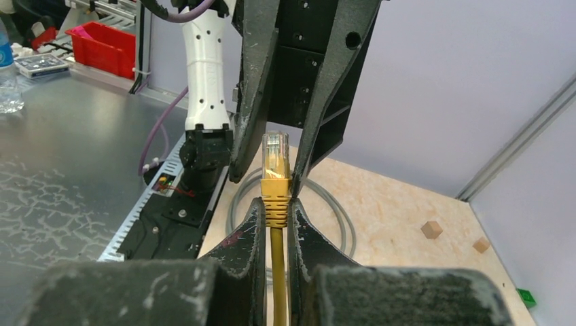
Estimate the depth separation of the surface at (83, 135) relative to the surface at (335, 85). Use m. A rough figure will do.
0.45 m

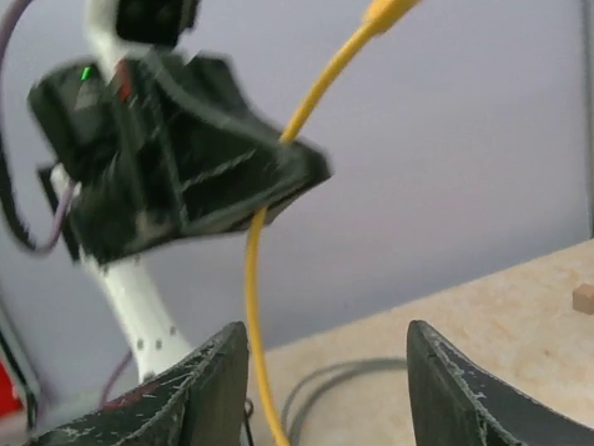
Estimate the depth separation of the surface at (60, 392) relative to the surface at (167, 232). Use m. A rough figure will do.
0.56 m

